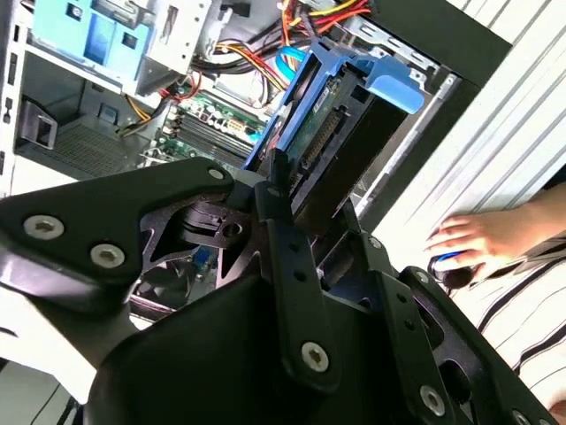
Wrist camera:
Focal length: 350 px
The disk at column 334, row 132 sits 12 centimeters from the camera.
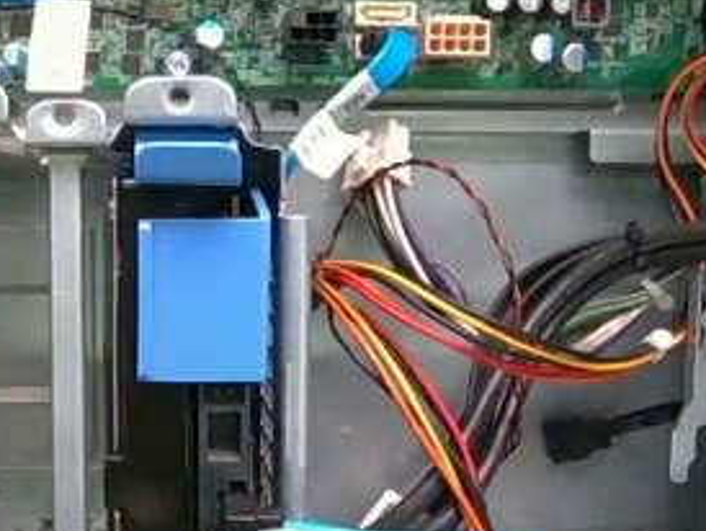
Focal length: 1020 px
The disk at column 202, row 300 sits 16 centimeters from the camera.
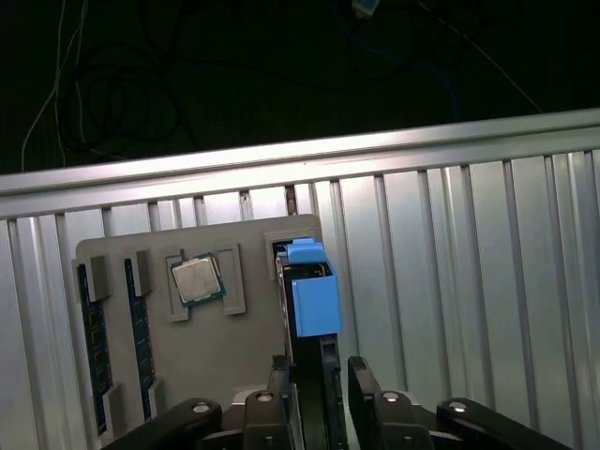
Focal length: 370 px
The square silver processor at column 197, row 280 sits 30 centimeters from the camera.
